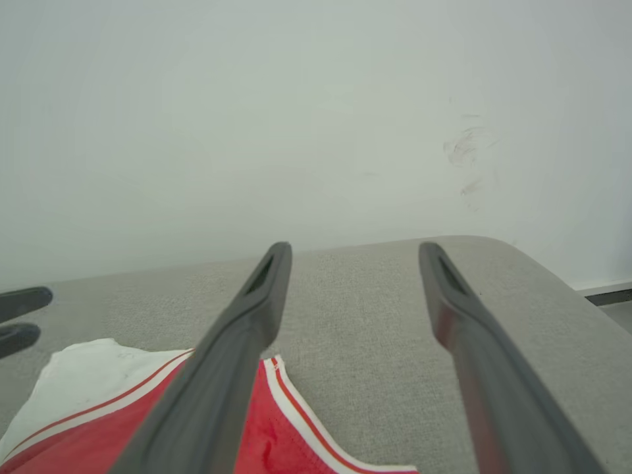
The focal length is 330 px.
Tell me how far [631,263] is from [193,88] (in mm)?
1089

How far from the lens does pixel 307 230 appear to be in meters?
0.671

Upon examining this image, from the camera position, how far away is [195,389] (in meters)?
0.065

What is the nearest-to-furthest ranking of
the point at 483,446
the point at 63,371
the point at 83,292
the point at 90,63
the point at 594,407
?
1. the point at 483,446
2. the point at 594,407
3. the point at 63,371
4. the point at 83,292
5. the point at 90,63

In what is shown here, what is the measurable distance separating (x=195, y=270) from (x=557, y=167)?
0.733 m

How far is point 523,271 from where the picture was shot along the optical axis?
390 mm

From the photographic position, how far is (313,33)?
1.764ft

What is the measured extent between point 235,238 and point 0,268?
48.2 centimetres

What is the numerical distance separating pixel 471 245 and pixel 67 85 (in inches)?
28.25

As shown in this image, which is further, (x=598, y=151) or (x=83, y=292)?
(x=598, y=151)

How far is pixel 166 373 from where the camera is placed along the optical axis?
282mm

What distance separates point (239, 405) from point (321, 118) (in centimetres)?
57.8

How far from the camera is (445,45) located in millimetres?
543

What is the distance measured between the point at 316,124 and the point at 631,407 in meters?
0.563

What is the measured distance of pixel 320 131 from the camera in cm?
59.8

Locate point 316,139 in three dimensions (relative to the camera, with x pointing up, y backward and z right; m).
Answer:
(0.182, -0.603, 0.002)

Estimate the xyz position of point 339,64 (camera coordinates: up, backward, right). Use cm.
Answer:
(30.2, -55.6, 4.1)

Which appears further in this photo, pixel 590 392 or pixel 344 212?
pixel 344 212

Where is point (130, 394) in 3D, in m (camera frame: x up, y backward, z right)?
(-0.126, -0.270, -0.148)

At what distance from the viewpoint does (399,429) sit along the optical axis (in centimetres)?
22.1

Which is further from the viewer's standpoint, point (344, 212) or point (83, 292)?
point (344, 212)

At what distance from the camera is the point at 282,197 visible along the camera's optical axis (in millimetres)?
643

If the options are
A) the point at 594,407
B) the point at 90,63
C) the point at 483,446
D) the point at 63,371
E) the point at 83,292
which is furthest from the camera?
the point at 90,63
